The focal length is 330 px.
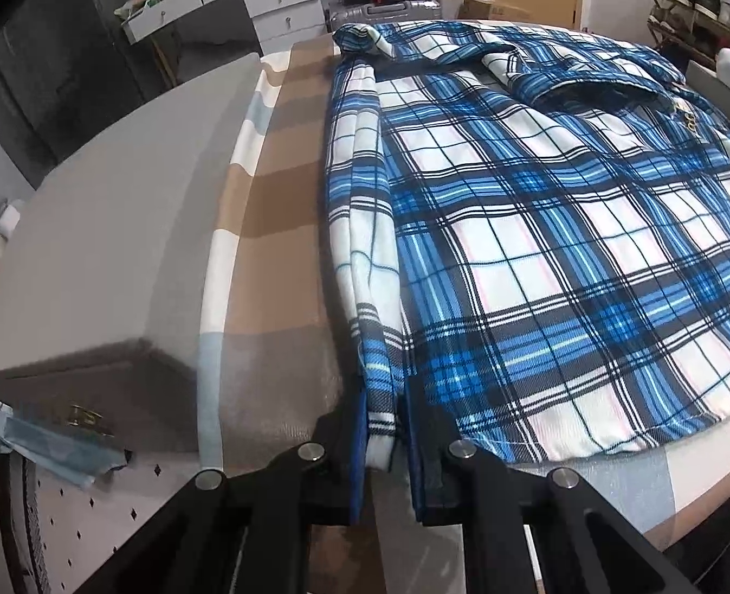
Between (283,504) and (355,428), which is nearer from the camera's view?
(283,504)

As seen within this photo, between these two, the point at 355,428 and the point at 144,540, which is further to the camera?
the point at 355,428

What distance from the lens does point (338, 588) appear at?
10.1 cm

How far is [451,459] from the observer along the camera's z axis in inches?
2.77

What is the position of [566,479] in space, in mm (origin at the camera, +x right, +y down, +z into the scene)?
(44, 40, 55)

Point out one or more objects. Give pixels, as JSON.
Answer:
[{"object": "striped bed cover", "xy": [277, 217]}]

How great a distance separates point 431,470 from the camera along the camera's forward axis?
7.0 cm

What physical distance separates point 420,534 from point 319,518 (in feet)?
0.252

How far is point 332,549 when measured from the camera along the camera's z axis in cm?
11.2

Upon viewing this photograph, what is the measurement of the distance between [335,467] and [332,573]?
0.086 meters

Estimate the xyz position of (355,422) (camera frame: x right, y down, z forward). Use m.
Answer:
(-0.003, 0.034, 0.087)

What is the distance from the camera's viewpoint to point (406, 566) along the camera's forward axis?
0.103 meters

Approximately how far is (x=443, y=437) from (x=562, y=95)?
0.309 meters

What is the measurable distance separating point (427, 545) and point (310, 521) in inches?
3.17

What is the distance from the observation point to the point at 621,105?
21.8cm

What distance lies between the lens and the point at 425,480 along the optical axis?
6.7cm

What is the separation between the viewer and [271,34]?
118.3cm
